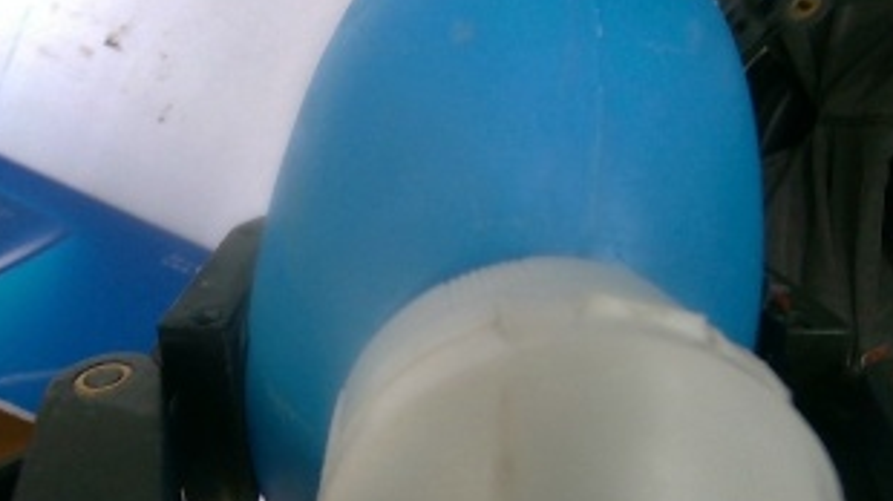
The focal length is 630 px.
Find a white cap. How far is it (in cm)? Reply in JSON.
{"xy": [560, 427], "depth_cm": 5.5}
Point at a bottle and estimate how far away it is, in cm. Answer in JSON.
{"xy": [522, 136], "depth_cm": 7.8}
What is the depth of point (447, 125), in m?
0.080
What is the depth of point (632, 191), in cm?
7.8
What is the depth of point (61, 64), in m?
0.308
